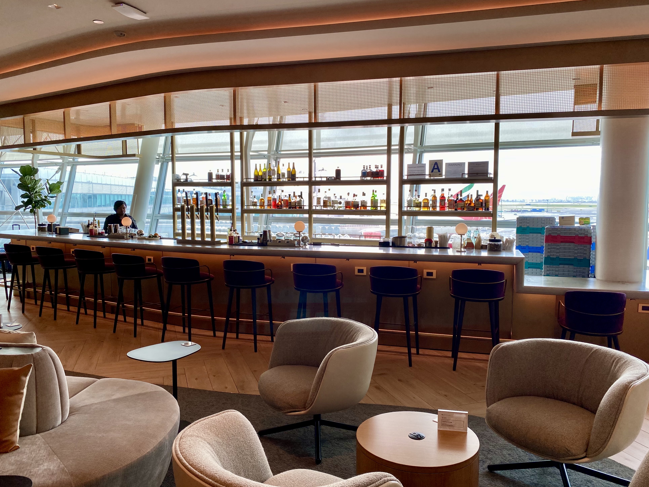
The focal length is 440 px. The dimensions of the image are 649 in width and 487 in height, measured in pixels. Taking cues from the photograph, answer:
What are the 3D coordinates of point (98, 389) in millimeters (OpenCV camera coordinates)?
(-1418, 915, 2800)

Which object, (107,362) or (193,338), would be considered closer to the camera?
(107,362)

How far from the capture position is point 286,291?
5506mm

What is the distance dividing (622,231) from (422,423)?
395 centimetres

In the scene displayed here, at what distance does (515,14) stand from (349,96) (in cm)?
196

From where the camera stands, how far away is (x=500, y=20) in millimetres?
4118

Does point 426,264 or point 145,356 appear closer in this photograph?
point 145,356

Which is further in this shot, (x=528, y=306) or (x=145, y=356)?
(x=528, y=306)

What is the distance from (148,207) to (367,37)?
311 inches

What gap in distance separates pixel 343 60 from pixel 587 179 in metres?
5.60

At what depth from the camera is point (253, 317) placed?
17.5ft

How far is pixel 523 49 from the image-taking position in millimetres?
4634

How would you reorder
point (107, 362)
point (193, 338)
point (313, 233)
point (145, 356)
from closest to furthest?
point (145, 356) < point (107, 362) < point (193, 338) < point (313, 233)

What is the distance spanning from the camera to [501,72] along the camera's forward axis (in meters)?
4.77

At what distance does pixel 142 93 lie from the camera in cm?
611

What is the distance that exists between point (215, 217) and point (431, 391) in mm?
4286

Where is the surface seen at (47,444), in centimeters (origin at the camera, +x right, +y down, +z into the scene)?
(-133, 96, 214)

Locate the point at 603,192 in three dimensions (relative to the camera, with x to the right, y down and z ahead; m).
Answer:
(3.18, -0.58, 5.04)

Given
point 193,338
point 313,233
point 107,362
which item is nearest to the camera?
point 107,362

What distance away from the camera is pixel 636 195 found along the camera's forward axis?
488cm

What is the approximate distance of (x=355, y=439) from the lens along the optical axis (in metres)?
3.07

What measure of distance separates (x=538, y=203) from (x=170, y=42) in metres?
6.98

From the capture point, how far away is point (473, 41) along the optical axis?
4693mm
